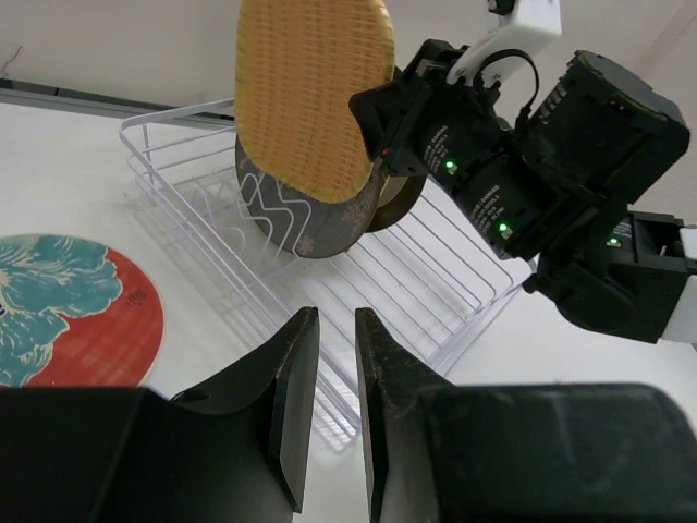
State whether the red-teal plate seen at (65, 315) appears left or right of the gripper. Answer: Left.
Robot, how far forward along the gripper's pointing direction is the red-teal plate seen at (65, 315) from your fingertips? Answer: 131mm.
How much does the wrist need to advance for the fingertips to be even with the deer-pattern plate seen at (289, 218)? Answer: 290mm.
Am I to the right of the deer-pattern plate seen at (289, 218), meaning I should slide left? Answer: Yes.
